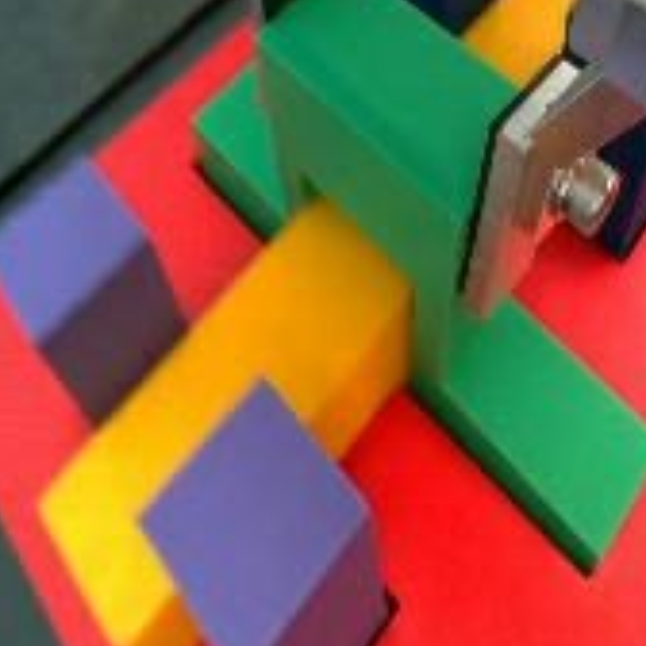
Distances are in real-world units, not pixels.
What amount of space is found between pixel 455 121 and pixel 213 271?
0.095 meters

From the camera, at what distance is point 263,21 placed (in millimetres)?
151

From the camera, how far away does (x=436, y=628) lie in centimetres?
14.4

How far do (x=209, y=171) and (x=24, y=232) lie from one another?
0.081 meters

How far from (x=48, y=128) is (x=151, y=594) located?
24.0 cm

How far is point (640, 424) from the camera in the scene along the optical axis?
0.501 ft

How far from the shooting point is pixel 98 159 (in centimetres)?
22.8

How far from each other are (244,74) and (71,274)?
0.113 meters

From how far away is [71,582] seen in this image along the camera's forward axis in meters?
0.159

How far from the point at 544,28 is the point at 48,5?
0.250 meters

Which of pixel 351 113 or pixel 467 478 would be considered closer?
pixel 351 113

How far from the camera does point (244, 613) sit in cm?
9.8

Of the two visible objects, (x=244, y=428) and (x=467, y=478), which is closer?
(x=244, y=428)

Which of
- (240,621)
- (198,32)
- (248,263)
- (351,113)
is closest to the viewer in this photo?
(240,621)

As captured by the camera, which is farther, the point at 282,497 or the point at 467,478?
the point at 467,478

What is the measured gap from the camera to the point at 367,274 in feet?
0.480

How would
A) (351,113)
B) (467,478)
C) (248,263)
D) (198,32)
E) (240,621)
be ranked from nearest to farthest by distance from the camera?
(240,621), (351,113), (467,478), (248,263), (198,32)

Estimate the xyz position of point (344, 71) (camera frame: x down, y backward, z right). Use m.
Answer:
(-0.045, -0.141, 0.005)

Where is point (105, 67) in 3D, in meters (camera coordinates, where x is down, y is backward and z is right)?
(-0.103, -0.321, -0.116)

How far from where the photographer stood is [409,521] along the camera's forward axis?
0.156 metres

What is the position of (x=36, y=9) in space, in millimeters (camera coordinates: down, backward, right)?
(-120, -306, -146)

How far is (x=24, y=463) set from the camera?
0.177 metres

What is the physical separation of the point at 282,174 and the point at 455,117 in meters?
0.063
